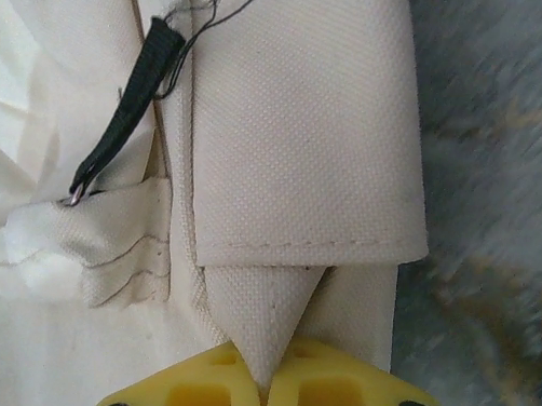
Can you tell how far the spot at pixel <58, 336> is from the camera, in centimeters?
18.7 centimeters
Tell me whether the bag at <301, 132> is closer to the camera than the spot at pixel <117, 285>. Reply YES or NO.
YES
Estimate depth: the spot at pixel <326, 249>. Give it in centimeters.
7.8 centimeters
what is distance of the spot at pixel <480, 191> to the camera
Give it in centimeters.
9.6 centimeters
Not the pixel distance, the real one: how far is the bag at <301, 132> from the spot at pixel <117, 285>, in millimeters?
77 millimeters
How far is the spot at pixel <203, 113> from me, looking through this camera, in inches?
3.7 inches
